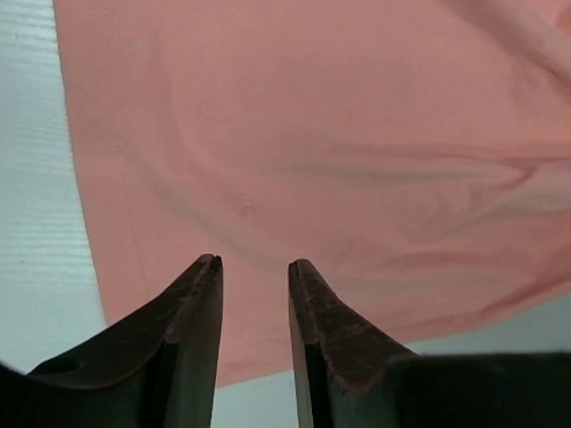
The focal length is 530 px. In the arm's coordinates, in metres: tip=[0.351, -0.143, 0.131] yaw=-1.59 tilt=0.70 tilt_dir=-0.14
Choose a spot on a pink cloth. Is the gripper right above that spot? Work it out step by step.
Pink cloth: at (421, 85)
Where the gripper would land: (240, 194)
Error right in the image: about 0.089 m
Error up in the image: about 0.053 m
Image right, in the arm's axes = (cos(yaw), sin(yaw)) = (cos(-1.59), sin(-1.59)) = (-0.019, -1.000)
Image up, in the arm's axes = (-sin(yaw), cos(yaw)) = (1.000, -0.019)
Move = error right * image right + error up * image up = 0.089 * (-0.019, -1.000) + 0.053 * (1.000, -0.019) = (0.051, -0.090) m
Target = tip + move = (0.351, -0.143) + (0.051, -0.090) = (0.402, -0.233) m
Length of the move = sqrt(0.051^2 + (-0.090)^2) = 0.103 m
Lined up (within 0.02 m)? 0.103 >= 0.02, so no
